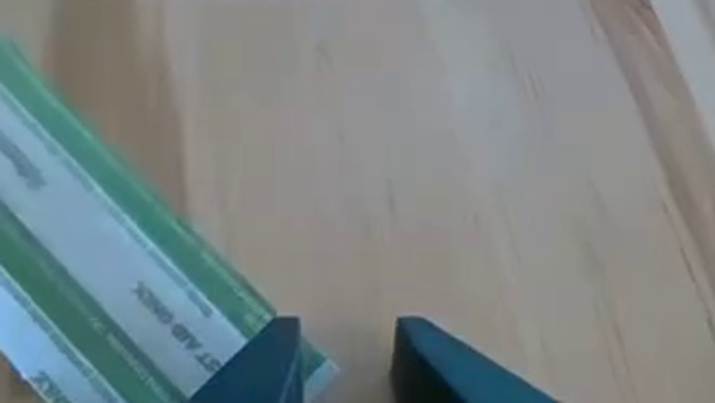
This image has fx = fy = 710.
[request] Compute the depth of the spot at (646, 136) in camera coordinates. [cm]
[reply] 12.9 cm
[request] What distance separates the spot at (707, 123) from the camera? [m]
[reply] 0.131 m
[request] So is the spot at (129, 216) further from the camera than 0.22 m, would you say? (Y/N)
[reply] N
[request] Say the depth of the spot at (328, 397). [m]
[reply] 0.106 m
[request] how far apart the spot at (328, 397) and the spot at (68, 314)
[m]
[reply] 0.043 m
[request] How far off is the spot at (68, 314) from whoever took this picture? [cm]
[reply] 10.7 cm
